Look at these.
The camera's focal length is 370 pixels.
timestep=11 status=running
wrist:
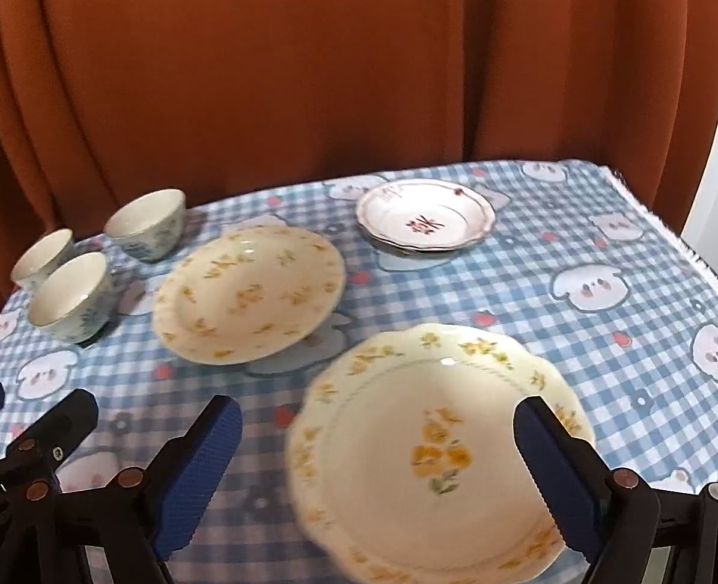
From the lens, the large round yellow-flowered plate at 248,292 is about 39.6 centimeters away.
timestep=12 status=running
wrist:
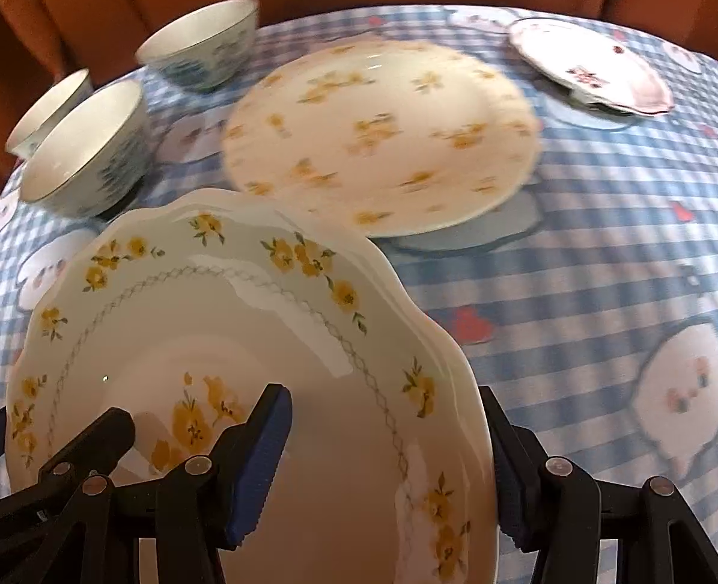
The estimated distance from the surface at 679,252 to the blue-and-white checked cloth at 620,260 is 6.3 centimeters.
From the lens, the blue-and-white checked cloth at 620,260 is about 19.0 centimeters away.
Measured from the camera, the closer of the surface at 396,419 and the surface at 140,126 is the surface at 396,419.
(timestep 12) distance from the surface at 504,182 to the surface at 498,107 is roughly 7.4 centimeters
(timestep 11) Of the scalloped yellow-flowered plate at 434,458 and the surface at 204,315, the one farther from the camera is the surface at 204,315.
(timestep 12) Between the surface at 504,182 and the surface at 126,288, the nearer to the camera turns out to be the surface at 126,288.
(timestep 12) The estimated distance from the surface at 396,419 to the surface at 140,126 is 24.4 centimeters.
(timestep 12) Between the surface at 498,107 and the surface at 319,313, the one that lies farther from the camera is the surface at 498,107.
